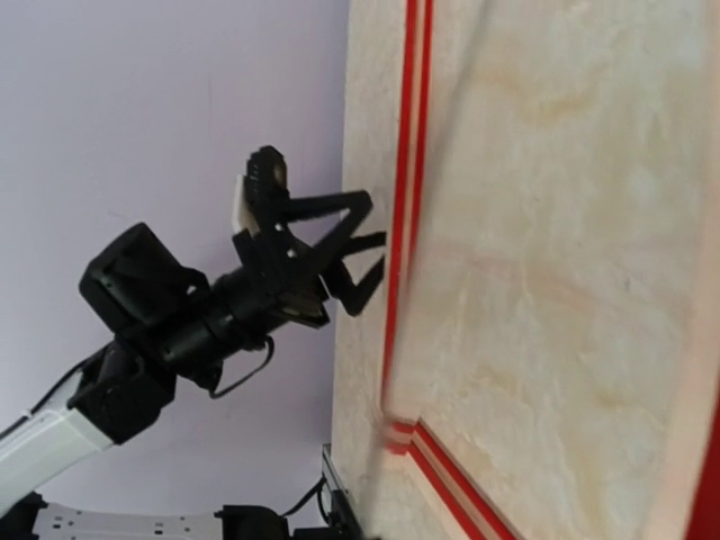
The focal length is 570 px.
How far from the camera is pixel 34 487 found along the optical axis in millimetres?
458

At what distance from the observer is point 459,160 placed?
0.367 meters

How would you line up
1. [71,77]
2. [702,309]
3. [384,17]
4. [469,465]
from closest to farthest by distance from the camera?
1. [702,309]
2. [469,465]
3. [384,17]
4. [71,77]

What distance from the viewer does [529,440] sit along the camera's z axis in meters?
0.271

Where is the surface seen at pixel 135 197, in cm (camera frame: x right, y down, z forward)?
(-28.8, -9.6, 72.5)

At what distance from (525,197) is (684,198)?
0.110 m

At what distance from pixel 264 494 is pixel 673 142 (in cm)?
75.7

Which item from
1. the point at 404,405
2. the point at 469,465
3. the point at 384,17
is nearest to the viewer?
the point at 469,465

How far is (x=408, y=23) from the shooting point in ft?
1.549

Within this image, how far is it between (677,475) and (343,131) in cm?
67.2

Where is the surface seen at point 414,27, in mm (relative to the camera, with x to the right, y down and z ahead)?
(50, -203, 457)

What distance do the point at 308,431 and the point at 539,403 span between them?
1.909 feet

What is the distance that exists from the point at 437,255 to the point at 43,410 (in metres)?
0.354

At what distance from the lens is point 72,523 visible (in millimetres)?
519

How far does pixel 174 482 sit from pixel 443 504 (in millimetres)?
525

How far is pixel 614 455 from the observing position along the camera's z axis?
207 millimetres

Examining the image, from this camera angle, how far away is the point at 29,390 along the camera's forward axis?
0.712 meters

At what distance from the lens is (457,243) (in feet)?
1.208

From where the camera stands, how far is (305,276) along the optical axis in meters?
0.371

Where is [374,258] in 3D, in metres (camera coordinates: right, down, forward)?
(0.020, -0.012, 0.569)

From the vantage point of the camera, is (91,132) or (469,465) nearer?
(469,465)

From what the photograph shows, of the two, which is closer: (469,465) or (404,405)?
(469,465)

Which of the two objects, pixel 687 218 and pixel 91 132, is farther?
pixel 91 132
